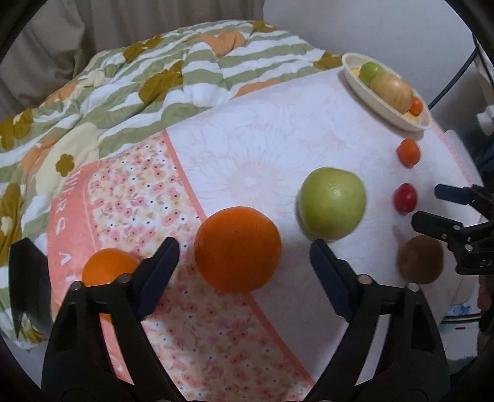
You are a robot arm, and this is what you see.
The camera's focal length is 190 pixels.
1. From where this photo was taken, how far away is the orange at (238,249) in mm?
The camera is 102 millimeters from the orange at (238,249).
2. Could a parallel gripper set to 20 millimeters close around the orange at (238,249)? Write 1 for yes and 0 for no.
0
